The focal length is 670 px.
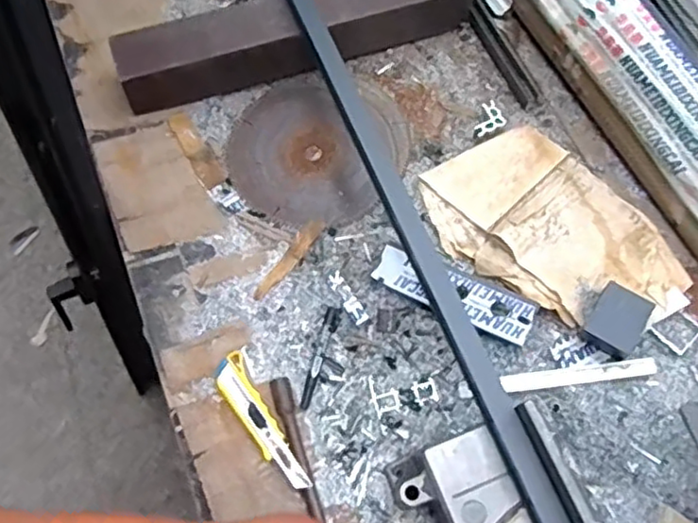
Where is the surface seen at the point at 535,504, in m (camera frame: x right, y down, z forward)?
(0.189, 0.247, 0.681)

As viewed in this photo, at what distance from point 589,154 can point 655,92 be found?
11.9 cm

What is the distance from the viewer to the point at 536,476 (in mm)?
685

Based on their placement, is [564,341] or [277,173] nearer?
[564,341]

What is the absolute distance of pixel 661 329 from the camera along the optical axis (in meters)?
0.834

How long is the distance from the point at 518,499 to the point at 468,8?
0.722 meters

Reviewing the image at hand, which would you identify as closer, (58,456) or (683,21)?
(683,21)

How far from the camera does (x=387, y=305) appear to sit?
2.840 feet

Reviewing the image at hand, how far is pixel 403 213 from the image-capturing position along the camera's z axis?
0.825 metres

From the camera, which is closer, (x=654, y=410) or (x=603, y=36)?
(x=654, y=410)

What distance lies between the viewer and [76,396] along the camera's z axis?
150.8cm

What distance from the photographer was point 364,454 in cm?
78.6

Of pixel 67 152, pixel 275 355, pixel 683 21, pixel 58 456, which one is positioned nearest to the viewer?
pixel 67 152

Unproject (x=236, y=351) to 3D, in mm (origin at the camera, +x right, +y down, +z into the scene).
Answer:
(-139, 111, 830)

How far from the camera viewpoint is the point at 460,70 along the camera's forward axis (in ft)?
3.375

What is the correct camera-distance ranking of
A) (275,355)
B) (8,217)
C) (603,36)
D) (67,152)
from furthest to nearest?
(8,217) > (603,36) > (275,355) > (67,152)

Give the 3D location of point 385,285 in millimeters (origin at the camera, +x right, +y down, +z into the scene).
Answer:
(48, 31, 870)

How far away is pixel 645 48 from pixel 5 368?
1.455 m

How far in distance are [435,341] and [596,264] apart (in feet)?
0.760

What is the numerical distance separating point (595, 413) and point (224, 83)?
0.672 m

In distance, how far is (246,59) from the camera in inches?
37.38

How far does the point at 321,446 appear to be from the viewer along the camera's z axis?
78.8 cm

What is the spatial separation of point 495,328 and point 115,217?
0.514m
